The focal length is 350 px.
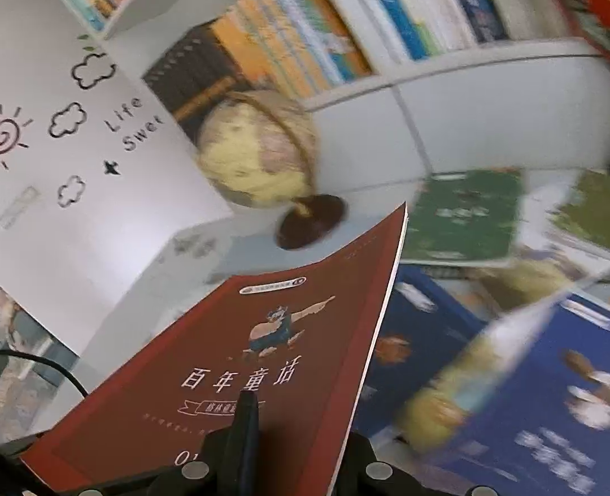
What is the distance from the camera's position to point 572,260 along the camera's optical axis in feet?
0.944

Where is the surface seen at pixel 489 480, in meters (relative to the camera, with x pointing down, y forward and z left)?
(0.157, 0.182, -0.138)

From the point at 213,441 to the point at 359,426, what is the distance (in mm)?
225

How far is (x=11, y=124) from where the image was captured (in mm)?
1192

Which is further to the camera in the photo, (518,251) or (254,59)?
(254,59)

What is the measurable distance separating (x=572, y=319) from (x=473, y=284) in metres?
0.119

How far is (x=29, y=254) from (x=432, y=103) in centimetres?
170.1

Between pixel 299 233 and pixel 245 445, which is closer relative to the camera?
pixel 245 445

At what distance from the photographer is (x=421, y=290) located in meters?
0.363

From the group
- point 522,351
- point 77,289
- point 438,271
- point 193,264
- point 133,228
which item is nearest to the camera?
point 522,351

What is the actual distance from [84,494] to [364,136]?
1.913 ft

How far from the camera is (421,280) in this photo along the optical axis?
0.373 metres

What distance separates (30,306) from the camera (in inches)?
49.68

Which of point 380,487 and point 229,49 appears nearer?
point 380,487

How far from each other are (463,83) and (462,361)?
0.372 m

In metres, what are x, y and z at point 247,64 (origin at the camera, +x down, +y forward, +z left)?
(-0.355, 0.592, 0.101)

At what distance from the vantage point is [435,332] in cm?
31.2

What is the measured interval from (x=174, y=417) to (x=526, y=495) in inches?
9.30

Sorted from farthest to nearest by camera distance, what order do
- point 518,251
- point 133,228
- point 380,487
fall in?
point 133,228 > point 518,251 > point 380,487

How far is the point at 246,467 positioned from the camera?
0.234ft

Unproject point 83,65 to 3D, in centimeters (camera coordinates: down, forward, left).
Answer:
(-110.7, 148.3, 119.3)

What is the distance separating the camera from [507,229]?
35.7cm

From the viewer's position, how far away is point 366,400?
0.955ft
